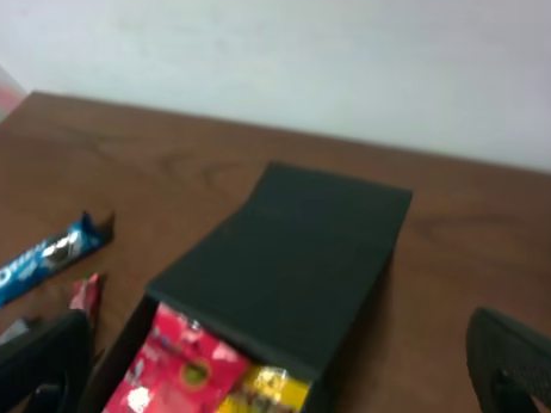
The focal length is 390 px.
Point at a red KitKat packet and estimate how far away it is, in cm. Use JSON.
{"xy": [187, 368], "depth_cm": 36.0}
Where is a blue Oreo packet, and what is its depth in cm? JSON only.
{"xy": [70, 245], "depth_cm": 52.4}
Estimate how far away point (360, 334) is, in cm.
38.4
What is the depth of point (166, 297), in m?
0.381
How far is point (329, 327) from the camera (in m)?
0.335
